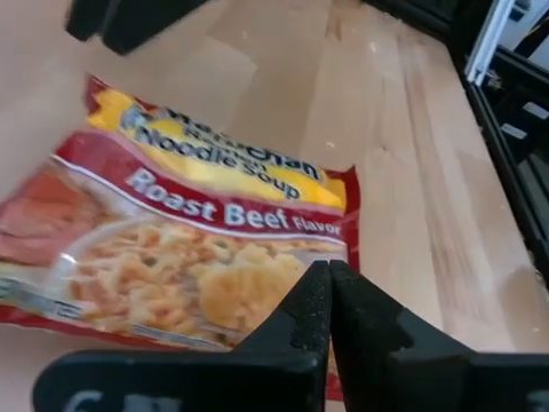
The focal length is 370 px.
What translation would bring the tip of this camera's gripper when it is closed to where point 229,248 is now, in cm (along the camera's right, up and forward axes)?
(-3.2, 0.4, 3.0)

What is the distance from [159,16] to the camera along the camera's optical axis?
164mm

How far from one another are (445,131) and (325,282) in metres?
0.325

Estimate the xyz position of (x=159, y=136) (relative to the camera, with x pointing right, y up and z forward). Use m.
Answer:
(-0.048, 0.029, 0.159)

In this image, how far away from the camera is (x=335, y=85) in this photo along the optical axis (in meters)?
0.330

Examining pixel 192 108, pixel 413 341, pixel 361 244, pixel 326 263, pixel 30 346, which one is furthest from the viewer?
pixel 192 108

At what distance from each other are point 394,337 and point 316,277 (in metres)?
0.031

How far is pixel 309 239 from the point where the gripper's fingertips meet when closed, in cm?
4.8

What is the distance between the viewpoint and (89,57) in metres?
0.229

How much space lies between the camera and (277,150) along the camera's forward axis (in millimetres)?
238

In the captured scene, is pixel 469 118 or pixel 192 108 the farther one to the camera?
pixel 469 118

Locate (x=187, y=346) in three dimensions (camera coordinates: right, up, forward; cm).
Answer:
(-2.8, -4.5, 11.9)

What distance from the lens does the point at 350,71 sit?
0.362 meters

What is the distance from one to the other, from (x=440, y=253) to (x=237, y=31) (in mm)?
247

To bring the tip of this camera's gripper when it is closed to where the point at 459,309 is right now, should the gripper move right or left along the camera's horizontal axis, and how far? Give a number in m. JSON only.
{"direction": "right", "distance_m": 0.090}

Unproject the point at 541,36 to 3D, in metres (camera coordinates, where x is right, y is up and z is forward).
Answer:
(1.903, 1.211, 2.536)

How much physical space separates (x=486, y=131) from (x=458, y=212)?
0.185 meters

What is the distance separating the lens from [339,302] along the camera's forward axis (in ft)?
0.273

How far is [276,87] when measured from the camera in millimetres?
289

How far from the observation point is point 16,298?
0.108 metres

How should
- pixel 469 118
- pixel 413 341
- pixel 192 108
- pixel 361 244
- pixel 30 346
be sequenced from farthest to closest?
pixel 469 118 → pixel 192 108 → pixel 361 244 → pixel 30 346 → pixel 413 341

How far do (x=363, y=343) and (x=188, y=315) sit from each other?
0.233 ft

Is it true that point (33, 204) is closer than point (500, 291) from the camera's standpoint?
Yes

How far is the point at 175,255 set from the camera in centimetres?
13.1

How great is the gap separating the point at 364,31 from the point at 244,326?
1.413 ft

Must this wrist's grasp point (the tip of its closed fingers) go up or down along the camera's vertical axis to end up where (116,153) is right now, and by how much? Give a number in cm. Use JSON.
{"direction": "up", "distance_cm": 4.1}

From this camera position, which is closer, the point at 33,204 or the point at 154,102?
the point at 33,204
